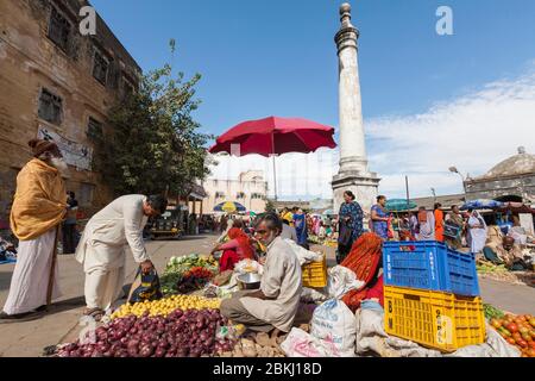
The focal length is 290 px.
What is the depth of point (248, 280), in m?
4.166
